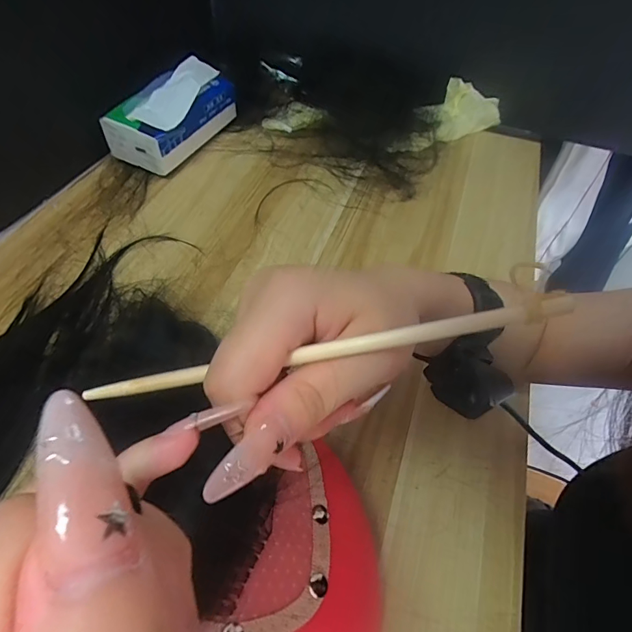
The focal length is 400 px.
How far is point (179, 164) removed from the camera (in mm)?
545

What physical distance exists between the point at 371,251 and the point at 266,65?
45.3 centimetres

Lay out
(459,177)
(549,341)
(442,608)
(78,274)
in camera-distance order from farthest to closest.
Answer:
(459,177) > (78,274) > (549,341) > (442,608)

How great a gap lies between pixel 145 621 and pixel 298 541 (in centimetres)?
14.6

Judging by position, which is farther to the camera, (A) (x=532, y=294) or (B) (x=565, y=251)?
(B) (x=565, y=251)

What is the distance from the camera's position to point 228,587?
172 mm

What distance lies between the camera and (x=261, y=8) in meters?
0.610

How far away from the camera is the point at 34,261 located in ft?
1.432

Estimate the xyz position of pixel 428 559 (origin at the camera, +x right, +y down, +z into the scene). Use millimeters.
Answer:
(81, 176, 291)

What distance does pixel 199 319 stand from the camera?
1.281 feet

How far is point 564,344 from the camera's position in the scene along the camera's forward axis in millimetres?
300

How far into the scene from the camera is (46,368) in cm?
36.4

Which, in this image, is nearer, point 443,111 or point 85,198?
point 85,198

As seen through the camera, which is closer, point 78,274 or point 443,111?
point 78,274

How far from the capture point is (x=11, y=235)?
457 mm

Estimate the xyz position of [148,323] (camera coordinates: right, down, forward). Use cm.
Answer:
(-15.8, 0.7, 38.1)

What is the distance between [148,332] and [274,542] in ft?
0.820

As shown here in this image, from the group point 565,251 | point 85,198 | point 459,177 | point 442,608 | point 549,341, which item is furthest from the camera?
point 565,251

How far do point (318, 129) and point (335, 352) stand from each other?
0.546 meters

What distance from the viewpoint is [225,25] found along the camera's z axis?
69.4cm

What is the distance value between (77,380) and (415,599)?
31.8 centimetres

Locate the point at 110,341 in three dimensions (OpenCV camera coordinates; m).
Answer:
(-0.192, 0.024, 0.377)

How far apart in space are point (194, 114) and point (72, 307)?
306 mm
